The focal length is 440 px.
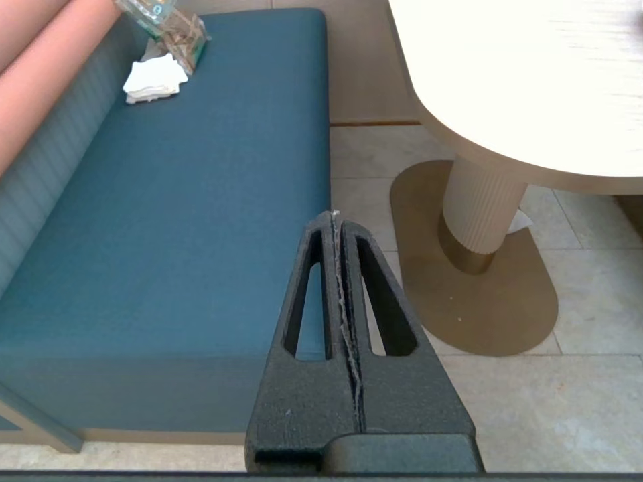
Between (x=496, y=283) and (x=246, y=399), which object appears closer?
(x=246, y=399)

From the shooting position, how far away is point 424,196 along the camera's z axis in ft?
4.719

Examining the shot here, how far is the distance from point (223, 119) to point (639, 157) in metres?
0.722

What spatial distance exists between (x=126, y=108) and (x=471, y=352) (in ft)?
3.216

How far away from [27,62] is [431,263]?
3.387ft

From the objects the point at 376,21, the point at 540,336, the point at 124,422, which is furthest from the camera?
the point at 376,21

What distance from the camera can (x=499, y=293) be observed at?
1.192 m

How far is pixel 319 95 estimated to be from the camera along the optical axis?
975 millimetres

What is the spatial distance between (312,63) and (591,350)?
38.36 inches

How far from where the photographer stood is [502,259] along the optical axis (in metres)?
1.268

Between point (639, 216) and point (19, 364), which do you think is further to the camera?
point (639, 216)

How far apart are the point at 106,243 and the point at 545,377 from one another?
3.278 ft

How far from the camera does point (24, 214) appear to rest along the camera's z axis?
66.2 centimetres

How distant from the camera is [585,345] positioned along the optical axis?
1.117m

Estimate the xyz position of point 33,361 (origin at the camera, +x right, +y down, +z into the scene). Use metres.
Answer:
(-0.372, 0.155, 0.539)

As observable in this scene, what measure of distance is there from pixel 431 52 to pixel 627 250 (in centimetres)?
112.5

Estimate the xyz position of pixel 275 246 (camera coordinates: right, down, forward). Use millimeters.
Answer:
(-70, 8, 660)

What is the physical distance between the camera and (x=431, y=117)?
0.419 metres

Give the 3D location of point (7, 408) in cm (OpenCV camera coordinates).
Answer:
(-46.4, 24.8, 61.5)

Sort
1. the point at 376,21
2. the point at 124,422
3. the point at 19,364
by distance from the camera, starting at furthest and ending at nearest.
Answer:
1. the point at 376,21
2. the point at 124,422
3. the point at 19,364

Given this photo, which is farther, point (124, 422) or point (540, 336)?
point (540, 336)

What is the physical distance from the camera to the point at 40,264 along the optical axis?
25.19 inches

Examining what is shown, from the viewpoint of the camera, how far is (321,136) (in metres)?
0.865
